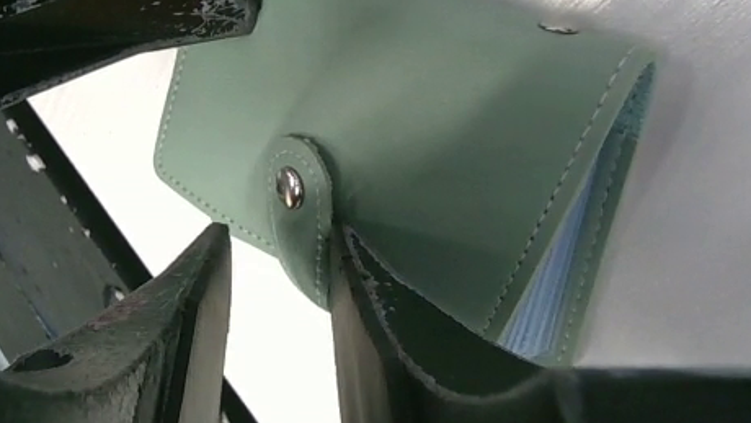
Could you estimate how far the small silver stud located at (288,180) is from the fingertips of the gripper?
Approx. 1.3 cm.
